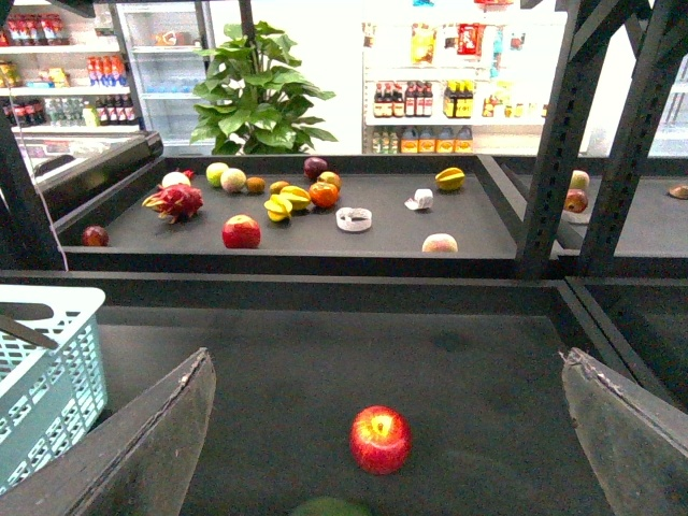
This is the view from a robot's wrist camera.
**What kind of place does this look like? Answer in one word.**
Store

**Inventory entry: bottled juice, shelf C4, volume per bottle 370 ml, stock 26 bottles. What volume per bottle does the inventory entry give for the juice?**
The entry gives a volume of 370 ml per bottle.

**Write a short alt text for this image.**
A gripper's view of dark display bins holding scattered fruit, with a leafy plant and shelves of drinks behind them.

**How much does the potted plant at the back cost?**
I can't tell the plant's price from this photo.

**Which is nearest the camera out of the point at [74, 146] and the point at [148, 226]?**
the point at [148, 226]

**As seen in the photo, which lies farther from the camera: the red apple near [378, 439] or the point at [460, 240]?**
the point at [460, 240]

